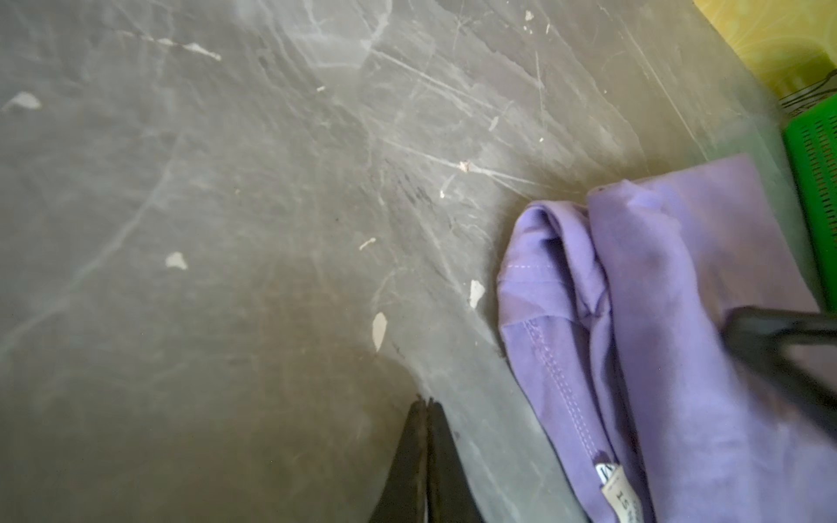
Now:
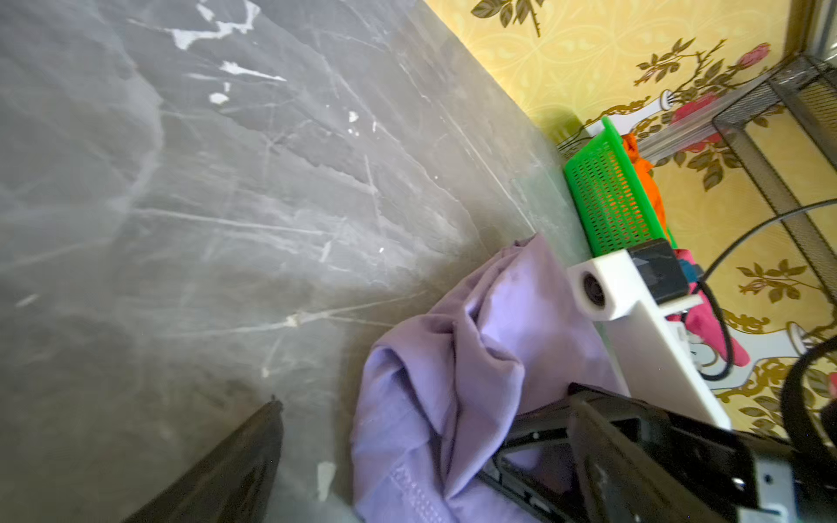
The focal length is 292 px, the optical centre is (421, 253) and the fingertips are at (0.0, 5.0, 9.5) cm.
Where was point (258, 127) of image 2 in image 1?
[452, 9]
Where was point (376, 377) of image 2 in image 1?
[526, 232]
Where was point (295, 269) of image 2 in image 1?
[469, 128]
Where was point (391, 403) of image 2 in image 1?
[537, 262]
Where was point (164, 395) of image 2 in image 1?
[381, 177]
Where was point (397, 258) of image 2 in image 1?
[555, 152]
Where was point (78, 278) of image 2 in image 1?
[343, 84]
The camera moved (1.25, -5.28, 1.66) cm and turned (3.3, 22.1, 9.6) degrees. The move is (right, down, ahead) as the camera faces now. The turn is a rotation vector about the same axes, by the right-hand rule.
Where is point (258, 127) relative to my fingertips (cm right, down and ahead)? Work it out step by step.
Match in image 1: (452, 9)
Lens distortion: small, but non-square pixels can throw off triangulation
Estimated depth ≈ 13.5 cm
Right of the camera ≈ -7.5 cm
Down from the camera ≈ -5.5 cm
From the fingertips = (right, down, depth) − fingertips = (-7.5, -5.5, 13.5) − (0.0, 5.0, 9.5) = (-7.5, -10.5, 4.0) cm
Would the fingertips close on that exact spot? no
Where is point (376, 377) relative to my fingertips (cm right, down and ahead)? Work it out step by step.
Match in image 1: (526, 232)
Lens distortion: small
Corrected for the turn = (526, 232) rotated by (-3.3, -22.1, -9.6) degrees = (406, 243)
Parallax in y = 243 − 377 = -134 px
Pixels from centre = 243 − 253 = -10 px
Depth = (focal length × move down − pixels from centre × move ahead) / parallax = (292 × (-5.28) − (-10) × 1.66) / (-134) = (-1541.76 − (-16.6)) / (-134) = -1525.16 / (-134) = 11.4 cm
Right of the camera ≈ -1.7 cm
Down from the camera ≈ 4.5 cm
From the fingertips = (right, down, depth) − fingertips = (-1.7, 4.5, 11.4) − (0.0, 5.0, 9.5) = (-1.7, -0.5, 1.9) cm
Would the fingertips close on that exact spot? no
